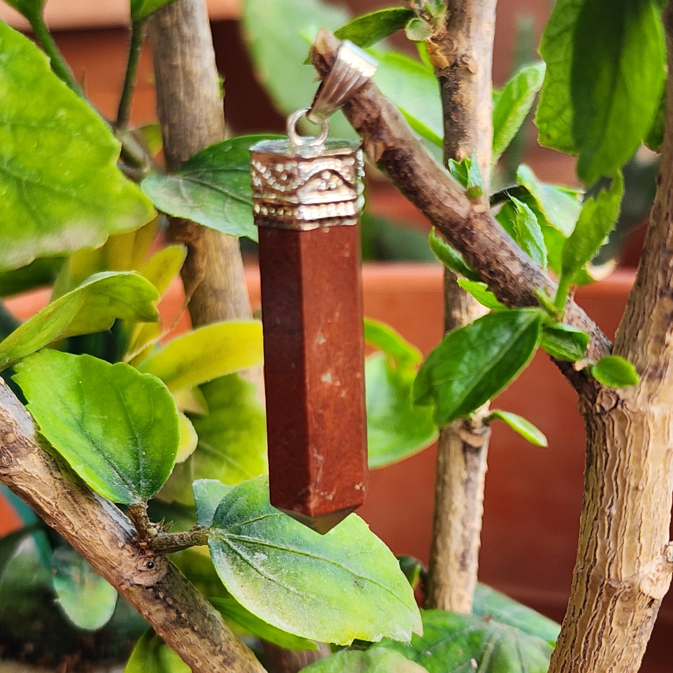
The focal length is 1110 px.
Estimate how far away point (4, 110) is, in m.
0.106
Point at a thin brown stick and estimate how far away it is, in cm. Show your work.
Position in the image: (453, 208)
Opposite edges: (311, 51), (596, 388)
Size in pixels = sqrt((596 - 311)^2 + (388 - 51)^2) = 441 px
Real size: about 4.4 cm
Depth = focal length * real size / size in pixels = 1110 * 4.4 / 441 = 11.1 cm
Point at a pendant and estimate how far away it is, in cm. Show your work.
Position in the image: (314, 308)
Opposite edges: (314, 529), (341, 45)
Size in pixels = sqrt((341 - 314)^2 + (529 - 45)^2) = 485 px
Real size: about 4.8 cm
Depth = focal length * real size / size in pixels = 1110 * 4.8 / 485 = 11.0 cm
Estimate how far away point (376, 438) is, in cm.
17.8
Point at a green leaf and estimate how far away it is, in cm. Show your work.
Position in the image: (310, 571)
Opposite edges: (213, 525), (419, 628)
Size in pixels = sqrt((419 - 213)^2 + (628 - 525)^2) = 230 px
Real size: about 2.5 cm
Depth = focal length * real size / size in pixels = 1110 * 2.5 / 230 = 12.1 cm
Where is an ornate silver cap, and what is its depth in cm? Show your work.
Position in the image: (307, 184)
Opposite edges: (253, 185), (362, 184)
Size in pixels = sqrt((362 - 253)^2 + (185 - 184)^2) = 109 px
Real size: about 1.0 cm
Depth = focal length * real size / size in pixels = 1110 * 1.0 / 109 = 10.2 cm
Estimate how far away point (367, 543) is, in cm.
12.5
